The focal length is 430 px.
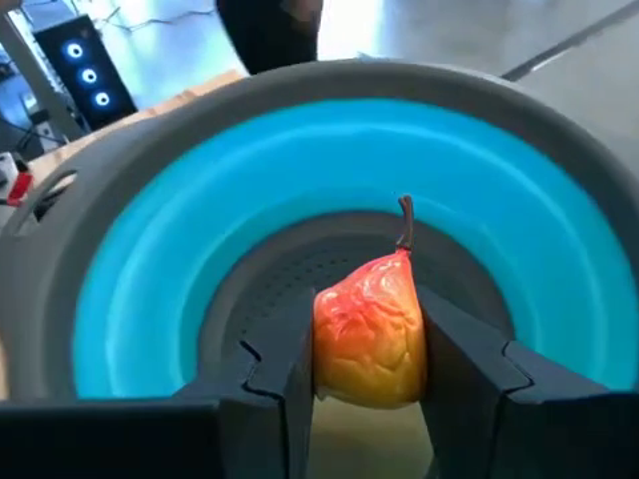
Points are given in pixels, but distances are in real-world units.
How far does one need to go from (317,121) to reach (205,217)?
0.229 ft

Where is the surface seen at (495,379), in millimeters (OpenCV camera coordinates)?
(25, 20, 62)

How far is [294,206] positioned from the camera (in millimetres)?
227

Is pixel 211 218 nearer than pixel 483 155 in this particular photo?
No

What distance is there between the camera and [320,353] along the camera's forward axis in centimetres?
8.8

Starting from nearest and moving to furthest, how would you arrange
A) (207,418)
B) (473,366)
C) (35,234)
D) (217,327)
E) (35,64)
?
(207,418), (473,366), (35,234), (217,327), (35,64)

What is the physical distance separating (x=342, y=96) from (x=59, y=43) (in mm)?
2074

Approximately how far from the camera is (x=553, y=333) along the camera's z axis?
0.494 ft

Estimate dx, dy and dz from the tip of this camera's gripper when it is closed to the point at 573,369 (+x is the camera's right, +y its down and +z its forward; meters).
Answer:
(0.067, 0.023, 0.025)

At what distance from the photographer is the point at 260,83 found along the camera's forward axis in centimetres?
20.0

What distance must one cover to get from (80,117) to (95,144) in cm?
214.8

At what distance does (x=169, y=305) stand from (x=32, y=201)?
65 mm

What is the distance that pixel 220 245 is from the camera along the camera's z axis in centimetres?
21.0

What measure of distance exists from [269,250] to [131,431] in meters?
0.189

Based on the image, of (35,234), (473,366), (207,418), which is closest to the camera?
(207,418)

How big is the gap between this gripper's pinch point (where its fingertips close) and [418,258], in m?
0.113

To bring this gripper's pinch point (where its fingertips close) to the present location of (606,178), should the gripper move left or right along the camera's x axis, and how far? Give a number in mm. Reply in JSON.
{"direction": "right", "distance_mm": 82}

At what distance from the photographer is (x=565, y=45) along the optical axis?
206.9cm

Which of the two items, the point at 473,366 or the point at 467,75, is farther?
the point at 467,75

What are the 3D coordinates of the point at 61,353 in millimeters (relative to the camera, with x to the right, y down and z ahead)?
(-77, 34, 131)

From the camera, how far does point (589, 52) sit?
200.6 cm

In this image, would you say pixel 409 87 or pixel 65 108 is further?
pixel 65 108

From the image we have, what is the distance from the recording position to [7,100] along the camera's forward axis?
214.0 centimetres

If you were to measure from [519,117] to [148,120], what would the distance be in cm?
15.6

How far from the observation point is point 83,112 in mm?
2001

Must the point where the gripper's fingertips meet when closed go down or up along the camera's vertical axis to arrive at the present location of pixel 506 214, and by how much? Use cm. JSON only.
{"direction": "up", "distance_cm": 2.8}

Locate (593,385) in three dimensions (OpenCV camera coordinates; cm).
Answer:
(3.9, 2.1, 6.0)
